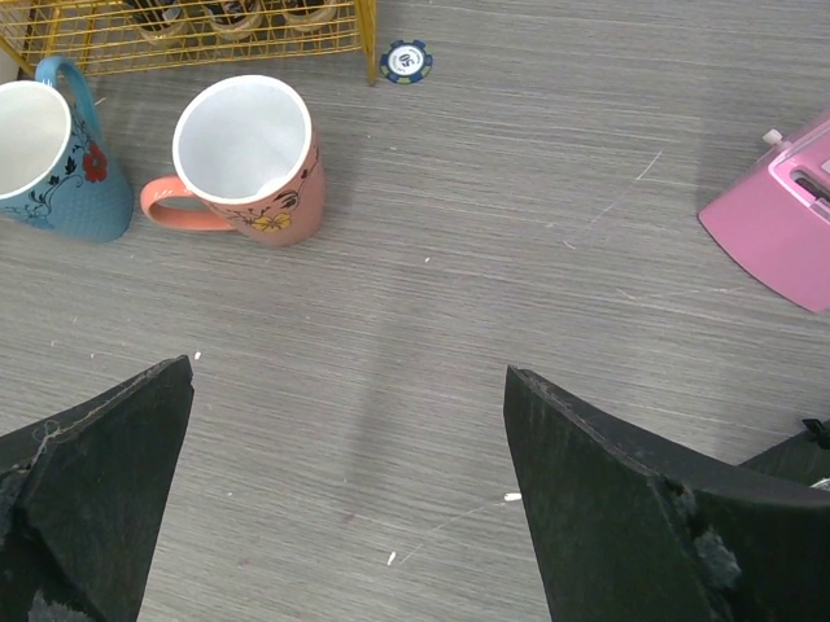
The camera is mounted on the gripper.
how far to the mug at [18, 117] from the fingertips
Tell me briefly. Approximately 0.333 m.
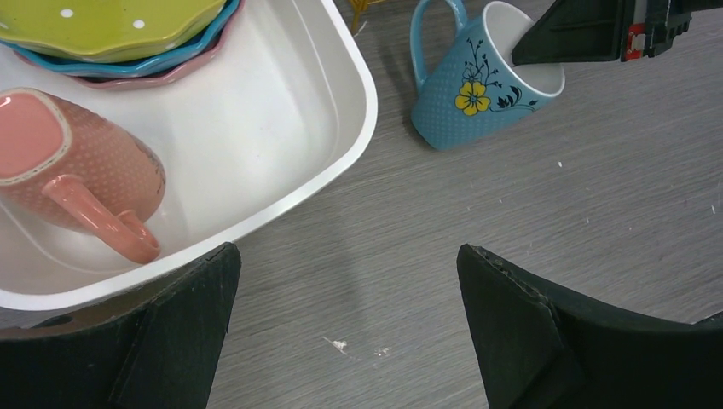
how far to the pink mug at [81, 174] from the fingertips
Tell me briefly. Approximately 0.165 m.
